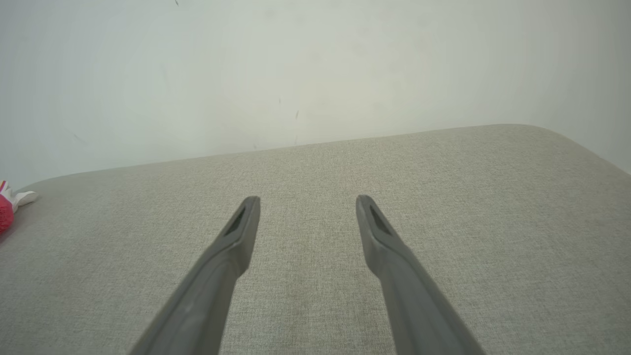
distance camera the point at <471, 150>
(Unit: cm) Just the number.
32.4

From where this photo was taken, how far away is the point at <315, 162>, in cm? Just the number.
34.5

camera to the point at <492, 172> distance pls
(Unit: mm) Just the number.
278

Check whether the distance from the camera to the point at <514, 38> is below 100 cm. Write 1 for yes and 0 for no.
1

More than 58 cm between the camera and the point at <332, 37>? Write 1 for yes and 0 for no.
0

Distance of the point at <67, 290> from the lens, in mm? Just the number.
212

